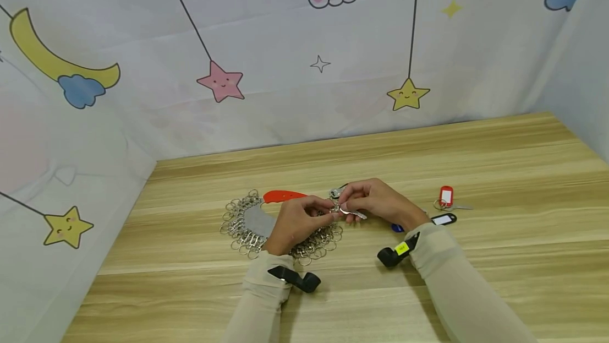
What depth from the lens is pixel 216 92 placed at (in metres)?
0.610

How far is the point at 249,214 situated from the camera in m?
0.569

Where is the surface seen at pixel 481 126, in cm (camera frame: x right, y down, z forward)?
(41.8, -11.7, 64.1)

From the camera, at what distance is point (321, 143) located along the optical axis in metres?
0.699

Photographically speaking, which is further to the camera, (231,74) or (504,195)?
(231,74)

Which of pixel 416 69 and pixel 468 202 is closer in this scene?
pixel 468 202

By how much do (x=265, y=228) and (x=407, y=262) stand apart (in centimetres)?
26.8

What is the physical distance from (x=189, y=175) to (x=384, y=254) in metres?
0.524

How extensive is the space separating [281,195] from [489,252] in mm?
394

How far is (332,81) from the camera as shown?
59.3 centimetres

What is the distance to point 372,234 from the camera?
0.492m

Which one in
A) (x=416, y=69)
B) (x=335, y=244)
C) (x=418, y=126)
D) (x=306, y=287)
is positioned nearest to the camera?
(x=306, y=287)

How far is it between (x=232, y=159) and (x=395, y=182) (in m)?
0.410

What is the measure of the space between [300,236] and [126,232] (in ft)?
1.346

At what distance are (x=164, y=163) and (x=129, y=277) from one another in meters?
0.345

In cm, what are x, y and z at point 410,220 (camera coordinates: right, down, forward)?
(17.0, 8.8, 43.3)

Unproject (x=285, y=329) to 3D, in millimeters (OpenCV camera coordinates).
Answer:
(-30, 268, 403)

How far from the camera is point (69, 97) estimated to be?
1.775ft

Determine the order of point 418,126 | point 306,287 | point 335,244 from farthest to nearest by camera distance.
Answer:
point 418,126 > point 335,244 > point 306,287

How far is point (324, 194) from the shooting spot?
0.570 meters

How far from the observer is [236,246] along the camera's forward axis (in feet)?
1.702

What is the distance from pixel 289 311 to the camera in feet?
1.375
